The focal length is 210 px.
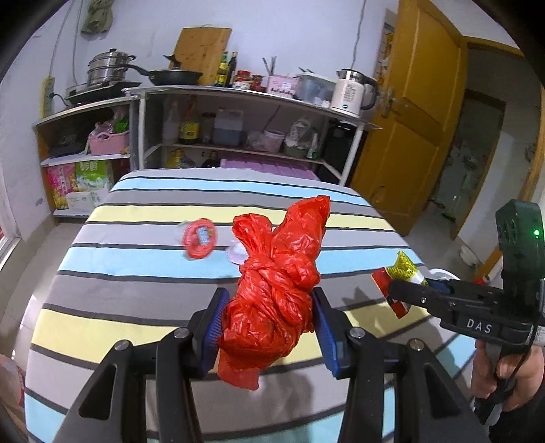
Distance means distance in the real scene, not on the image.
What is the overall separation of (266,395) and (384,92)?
50.37 inches

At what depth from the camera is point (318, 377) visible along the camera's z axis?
0.493ft

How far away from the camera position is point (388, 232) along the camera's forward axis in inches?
15.43

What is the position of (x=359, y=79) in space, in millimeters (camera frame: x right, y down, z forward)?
(413, -727, 689)

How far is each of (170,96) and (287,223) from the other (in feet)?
3.862

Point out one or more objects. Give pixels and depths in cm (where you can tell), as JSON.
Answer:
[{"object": "yellow door", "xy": [419, 119], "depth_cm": 88.4}, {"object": "pale wall", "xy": [290, 30]}, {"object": "kettle", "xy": [352, 91], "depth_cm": 71.7}, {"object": "knotted red bag", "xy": [276, 292], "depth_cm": 9.5}, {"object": "pan", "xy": [173, 77], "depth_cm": 67.0}, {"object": "striped table", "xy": [143, 300], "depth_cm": 17.3}]

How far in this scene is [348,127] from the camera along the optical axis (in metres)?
1.177

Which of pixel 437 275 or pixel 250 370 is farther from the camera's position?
pixel 437 275

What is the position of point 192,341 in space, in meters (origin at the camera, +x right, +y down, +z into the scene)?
(-0.031, 0.041, 0.071)

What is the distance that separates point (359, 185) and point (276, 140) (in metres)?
0.552

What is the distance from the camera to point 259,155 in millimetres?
1188

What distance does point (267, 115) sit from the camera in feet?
3.750

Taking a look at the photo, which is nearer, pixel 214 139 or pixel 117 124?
pixel 117 124

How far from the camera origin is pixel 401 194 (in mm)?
1240

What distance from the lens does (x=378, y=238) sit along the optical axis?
36.3 cm

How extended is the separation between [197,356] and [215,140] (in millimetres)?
1187

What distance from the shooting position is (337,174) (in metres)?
1.062

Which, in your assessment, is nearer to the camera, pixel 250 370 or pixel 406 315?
pixel 250 370
